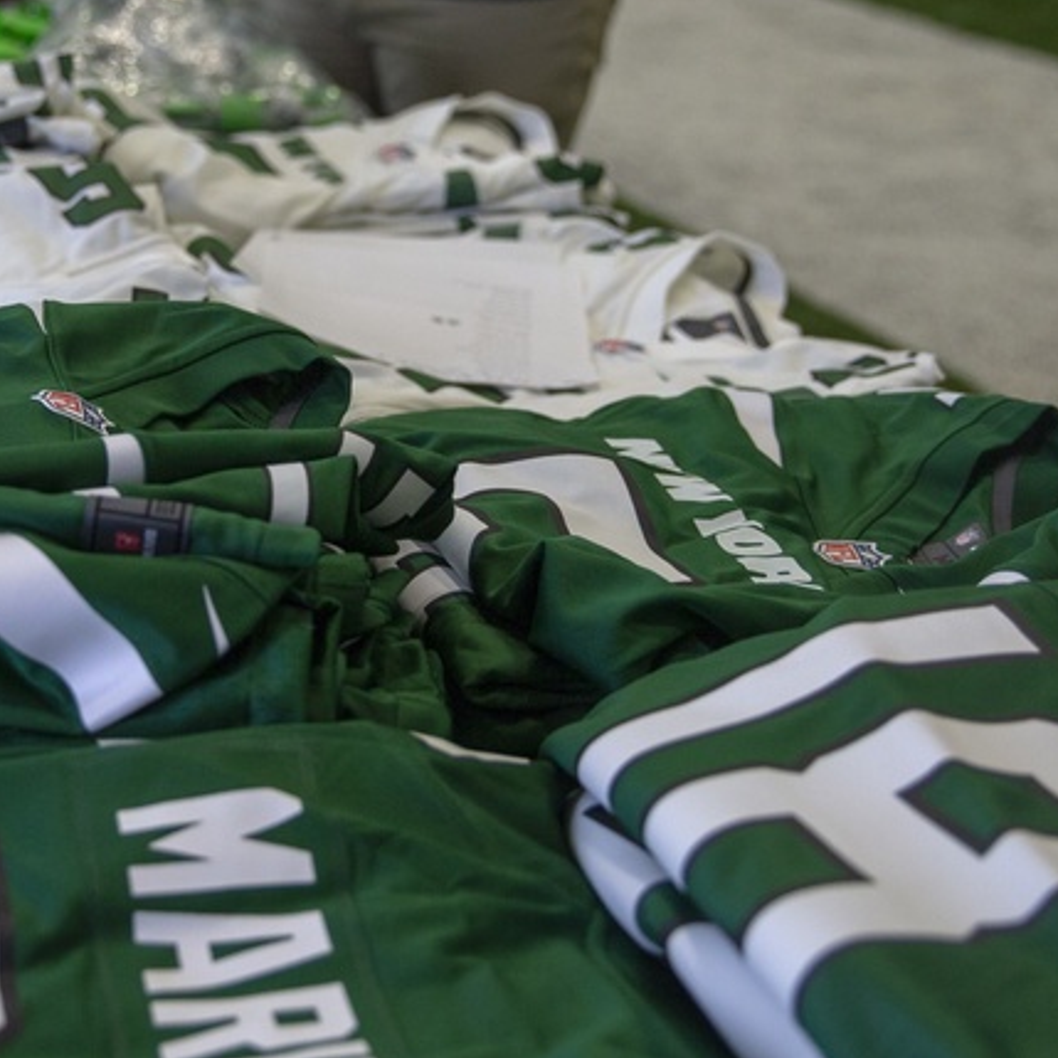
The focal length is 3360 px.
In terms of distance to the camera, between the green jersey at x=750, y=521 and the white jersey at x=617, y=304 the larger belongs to the white jersey.
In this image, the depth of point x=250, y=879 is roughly 1.28 m.
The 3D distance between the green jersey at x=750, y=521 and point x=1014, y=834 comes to 0.32 m.
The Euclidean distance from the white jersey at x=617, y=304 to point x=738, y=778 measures 0.56 m.
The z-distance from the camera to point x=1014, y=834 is 1.25 m.
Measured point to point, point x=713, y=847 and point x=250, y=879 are 0.18 m apart.
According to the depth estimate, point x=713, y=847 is 1.24 m from the camera.
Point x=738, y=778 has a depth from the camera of 1.26 m.
